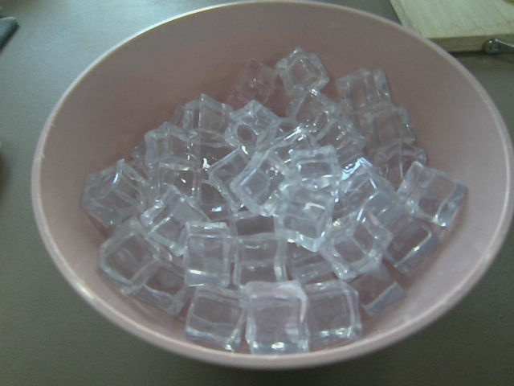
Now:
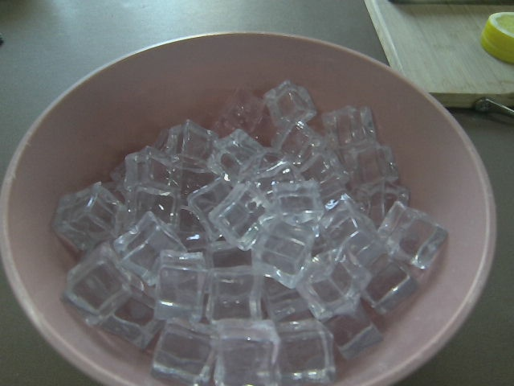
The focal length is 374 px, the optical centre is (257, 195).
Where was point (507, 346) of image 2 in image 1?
out of view
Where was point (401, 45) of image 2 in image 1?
out of view
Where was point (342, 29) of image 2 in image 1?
out of view
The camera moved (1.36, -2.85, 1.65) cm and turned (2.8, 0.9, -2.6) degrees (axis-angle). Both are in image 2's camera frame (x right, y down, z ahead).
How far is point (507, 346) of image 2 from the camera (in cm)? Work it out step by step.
Match in image 1: out of view, so can't triangulate
Estimated depth ≈ 21.3 cm
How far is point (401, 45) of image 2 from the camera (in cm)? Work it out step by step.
Match in image 1: out of view, so can't triangulate
Estimated depth ≈ 37.2 cm
